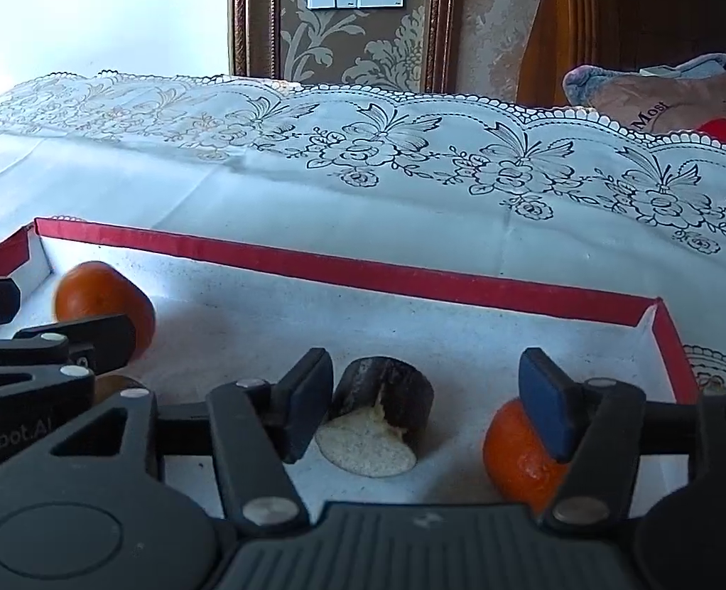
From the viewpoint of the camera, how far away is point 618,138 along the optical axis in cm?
43.2

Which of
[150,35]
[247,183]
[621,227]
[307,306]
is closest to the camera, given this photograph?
[307,306]

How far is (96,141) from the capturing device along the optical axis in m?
0.413

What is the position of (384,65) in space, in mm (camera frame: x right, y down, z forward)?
(32, -404, 875)

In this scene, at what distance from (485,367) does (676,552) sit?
170 mm

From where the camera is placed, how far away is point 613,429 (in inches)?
2.96

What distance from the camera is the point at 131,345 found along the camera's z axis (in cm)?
16.8

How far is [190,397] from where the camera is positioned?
0.202m

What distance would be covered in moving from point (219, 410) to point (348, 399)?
78 millimetres

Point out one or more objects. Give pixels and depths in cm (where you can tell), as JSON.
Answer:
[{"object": "large orange", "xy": [104, 306]}, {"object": "small orange", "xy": [523, 451], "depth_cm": 15.1}, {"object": "box", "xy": [335, 266], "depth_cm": 22.6}]

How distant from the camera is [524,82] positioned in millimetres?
1049

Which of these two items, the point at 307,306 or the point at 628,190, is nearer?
the point at 307,306

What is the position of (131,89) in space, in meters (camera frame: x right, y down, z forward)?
(-0.276, -0.227, 0.541)

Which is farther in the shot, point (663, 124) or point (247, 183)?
point (663, 124)

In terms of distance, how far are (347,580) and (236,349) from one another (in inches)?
7.12

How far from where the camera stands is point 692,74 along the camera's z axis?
1.049m

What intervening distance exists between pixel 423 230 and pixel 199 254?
0.134m

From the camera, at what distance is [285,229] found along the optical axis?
0.307 m
